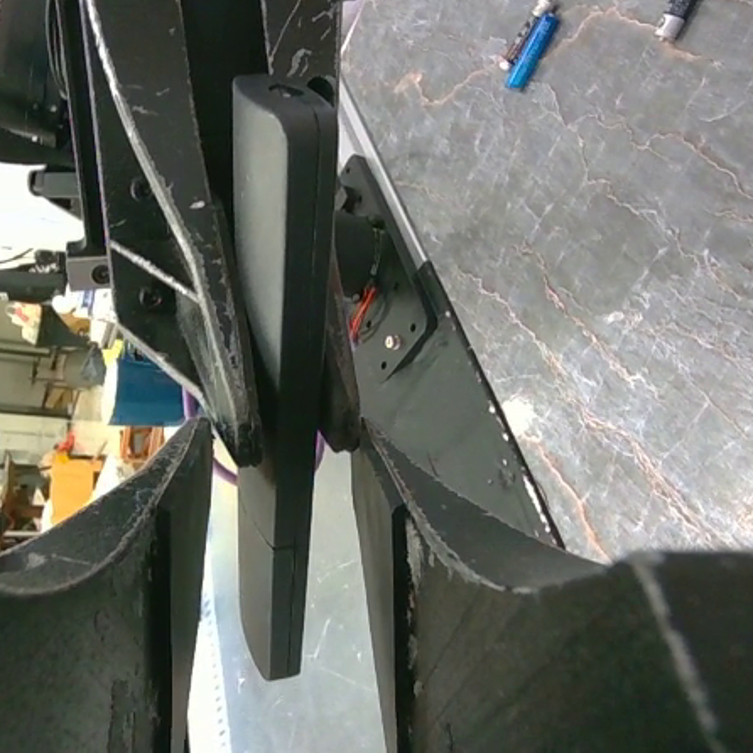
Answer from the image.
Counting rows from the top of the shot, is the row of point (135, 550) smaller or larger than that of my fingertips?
larger
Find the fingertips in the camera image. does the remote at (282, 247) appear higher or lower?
higher
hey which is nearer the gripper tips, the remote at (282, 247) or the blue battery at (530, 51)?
the remote
